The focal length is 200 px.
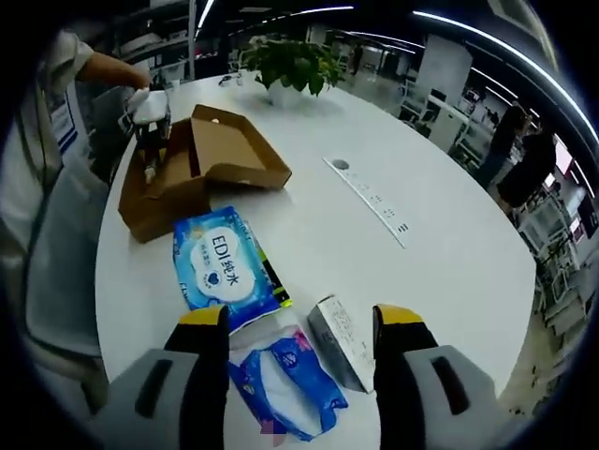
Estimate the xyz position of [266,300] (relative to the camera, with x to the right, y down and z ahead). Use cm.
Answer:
(-3.9, 9.1, 21.2)

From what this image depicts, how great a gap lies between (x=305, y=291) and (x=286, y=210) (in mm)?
150

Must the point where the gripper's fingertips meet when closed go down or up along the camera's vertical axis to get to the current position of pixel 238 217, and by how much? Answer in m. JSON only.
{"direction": "up", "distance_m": 0.062}

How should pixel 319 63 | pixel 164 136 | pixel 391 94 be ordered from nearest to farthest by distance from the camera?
pixel 164 136 < pixel 319 63 < pixel 391 94

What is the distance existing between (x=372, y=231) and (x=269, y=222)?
18.5 cm

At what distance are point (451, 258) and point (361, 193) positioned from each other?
0.24 meters

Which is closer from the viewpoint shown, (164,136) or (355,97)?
(164,136)

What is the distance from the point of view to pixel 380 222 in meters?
0.35

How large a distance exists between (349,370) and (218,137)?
1.596 ft

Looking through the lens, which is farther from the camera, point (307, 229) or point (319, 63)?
point (319, 63)

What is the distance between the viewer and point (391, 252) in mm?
313

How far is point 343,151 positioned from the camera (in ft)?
1.67

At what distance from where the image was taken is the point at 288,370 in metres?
0.15

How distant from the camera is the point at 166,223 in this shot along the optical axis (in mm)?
276

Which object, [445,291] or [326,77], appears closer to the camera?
[445,291]

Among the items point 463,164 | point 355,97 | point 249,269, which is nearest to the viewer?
point 249,269

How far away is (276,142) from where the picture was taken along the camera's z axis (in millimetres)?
501

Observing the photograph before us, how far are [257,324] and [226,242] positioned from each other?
0.12 m

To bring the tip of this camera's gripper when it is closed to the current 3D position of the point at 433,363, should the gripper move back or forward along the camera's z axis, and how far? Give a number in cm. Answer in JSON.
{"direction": "back", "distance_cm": 8.6}

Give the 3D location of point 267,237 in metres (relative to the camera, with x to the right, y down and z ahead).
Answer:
(-0.053, 0.025, 0.310)

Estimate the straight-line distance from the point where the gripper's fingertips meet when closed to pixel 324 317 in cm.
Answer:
6.7

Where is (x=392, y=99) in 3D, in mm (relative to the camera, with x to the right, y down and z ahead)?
(2177, -2880, 3638)

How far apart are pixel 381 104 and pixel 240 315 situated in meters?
4.80

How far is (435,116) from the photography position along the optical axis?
219.1 cm

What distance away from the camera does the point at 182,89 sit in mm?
1026

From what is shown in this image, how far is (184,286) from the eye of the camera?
8.20 inches

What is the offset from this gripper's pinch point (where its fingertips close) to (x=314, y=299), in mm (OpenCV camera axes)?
(8, 51, 127)
